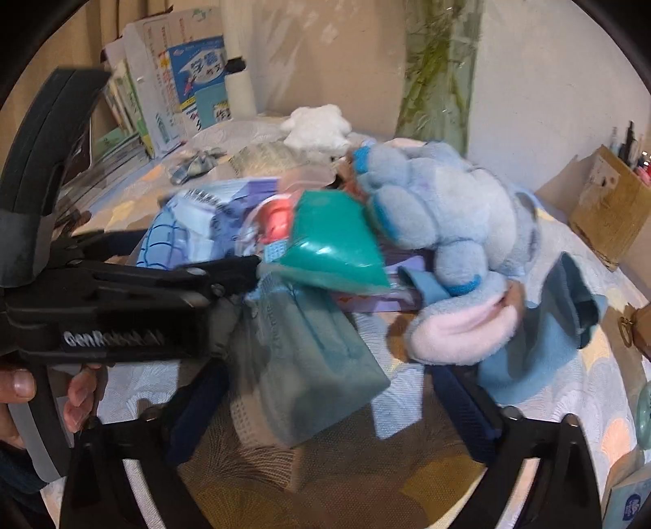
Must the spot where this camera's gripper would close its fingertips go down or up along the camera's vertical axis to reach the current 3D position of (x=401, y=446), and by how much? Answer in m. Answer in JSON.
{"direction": "down", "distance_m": 0.030}

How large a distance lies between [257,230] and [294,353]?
75 millimetres

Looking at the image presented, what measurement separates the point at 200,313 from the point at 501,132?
34.9 cm

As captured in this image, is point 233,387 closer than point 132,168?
Yes

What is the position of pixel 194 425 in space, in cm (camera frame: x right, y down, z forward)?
(-4.9, 5.0, 7.3)

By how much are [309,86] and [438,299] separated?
401 millimetres

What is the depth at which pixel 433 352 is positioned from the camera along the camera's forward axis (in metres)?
0.09

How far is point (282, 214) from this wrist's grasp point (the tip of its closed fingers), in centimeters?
8.2

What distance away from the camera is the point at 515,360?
81mm

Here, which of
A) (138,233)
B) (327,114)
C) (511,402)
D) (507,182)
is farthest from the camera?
(327,114)

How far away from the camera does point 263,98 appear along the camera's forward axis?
0.37 m

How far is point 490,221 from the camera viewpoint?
0.328 feet

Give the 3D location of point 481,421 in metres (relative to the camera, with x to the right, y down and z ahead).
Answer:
(0.051, 0.044, 0.063)

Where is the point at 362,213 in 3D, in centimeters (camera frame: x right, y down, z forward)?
(1.4, -3.1, 10.2)

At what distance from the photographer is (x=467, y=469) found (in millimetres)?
76

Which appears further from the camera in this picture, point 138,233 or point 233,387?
point 138,233

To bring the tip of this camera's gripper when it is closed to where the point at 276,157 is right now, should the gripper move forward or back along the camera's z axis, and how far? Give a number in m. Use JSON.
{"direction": "forward", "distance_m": 0.037}

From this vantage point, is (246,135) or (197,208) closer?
(197,208)

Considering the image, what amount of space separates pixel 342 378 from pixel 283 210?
0.09 m

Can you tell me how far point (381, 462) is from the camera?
8.4cm

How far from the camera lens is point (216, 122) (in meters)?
0.38

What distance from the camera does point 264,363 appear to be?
0.321ft

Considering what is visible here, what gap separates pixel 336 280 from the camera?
9.4cm

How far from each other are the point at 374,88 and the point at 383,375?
0.36 meters

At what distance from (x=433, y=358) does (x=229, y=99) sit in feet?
1.55

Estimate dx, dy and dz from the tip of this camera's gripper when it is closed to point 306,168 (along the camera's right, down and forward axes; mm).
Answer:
(-17, -124, 38)

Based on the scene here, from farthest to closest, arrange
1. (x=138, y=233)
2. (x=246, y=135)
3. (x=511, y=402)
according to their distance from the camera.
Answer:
1. (x=246, y=135)
2. (x=138, y=233)
3. (x=511, y=402)
